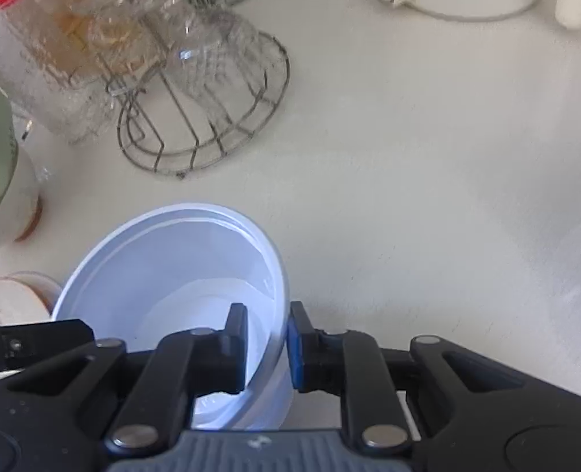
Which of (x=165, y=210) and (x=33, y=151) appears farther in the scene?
(x=33, y=151)

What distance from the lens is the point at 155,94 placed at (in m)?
0.378

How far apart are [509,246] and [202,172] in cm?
22.7

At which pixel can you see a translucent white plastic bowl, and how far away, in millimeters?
(169, 270), 189 millimeters

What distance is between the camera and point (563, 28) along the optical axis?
27.8 cm

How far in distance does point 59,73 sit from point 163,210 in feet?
0.854

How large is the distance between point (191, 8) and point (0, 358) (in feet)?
0.762

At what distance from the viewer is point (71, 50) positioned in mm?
326

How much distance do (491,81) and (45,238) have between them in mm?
406

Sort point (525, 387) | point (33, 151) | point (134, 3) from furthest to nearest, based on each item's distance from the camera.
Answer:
1. point (33, 151)
2. point (134, 3)
3. point (525, 387)

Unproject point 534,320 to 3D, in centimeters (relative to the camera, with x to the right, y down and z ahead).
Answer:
(13.9, 4.9, 20.9)

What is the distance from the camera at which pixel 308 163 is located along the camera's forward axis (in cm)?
29.8

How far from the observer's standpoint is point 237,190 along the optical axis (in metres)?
0.305

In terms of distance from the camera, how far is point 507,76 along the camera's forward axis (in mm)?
277

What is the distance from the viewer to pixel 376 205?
0.268 meters

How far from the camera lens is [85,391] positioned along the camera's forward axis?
6.6 cm

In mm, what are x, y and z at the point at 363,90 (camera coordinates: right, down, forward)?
(57, -111, 310)

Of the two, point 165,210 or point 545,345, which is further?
point 545,345
